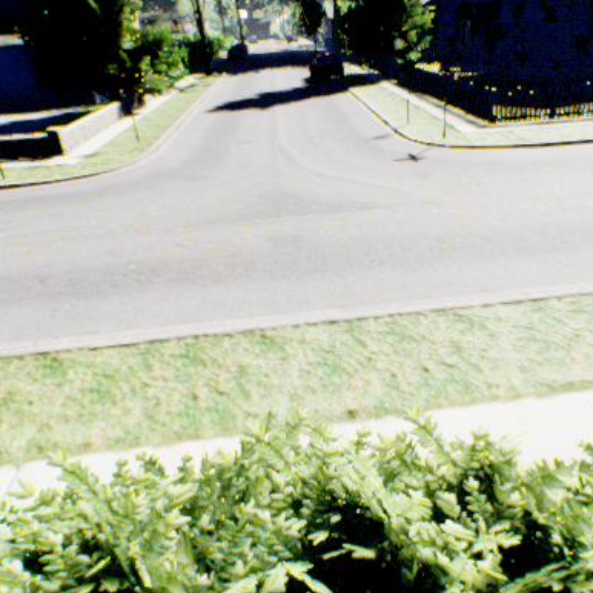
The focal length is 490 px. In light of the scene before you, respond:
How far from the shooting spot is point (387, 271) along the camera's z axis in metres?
8.22

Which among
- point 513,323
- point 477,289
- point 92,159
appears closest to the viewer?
point 513,323

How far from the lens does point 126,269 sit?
9192 mm

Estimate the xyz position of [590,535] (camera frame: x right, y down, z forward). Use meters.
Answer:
(1.75, 1.41, 2.82)

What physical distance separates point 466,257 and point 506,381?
11.5 feet

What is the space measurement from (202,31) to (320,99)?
18.9 meters

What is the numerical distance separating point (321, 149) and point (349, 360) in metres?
11.6

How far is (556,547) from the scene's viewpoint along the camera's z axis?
9.15ft

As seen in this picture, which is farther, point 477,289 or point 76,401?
point 477,289

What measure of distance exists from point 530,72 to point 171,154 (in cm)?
2031

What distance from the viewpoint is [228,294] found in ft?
26.4

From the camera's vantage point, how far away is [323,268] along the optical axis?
28.0 feet

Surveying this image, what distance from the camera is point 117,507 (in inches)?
123

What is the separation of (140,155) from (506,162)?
11722 millimetres

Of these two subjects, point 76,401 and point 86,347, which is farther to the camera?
point 86,347

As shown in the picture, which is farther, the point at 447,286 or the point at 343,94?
the point at 343,94

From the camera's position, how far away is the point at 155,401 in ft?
18.9

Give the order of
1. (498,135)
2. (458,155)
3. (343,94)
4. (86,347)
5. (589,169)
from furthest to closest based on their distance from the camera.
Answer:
(343,94) → (498,135) → (458,155) → (589,169) → (86,347)

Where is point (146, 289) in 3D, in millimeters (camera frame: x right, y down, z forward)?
(-2444, -138, 8446)

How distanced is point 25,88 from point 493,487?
35115mm

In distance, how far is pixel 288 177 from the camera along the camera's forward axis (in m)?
13.6

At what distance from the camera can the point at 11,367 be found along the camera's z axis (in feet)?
21.8

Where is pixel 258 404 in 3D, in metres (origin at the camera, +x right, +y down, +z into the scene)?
(-0.39, 1.17, 5.52)
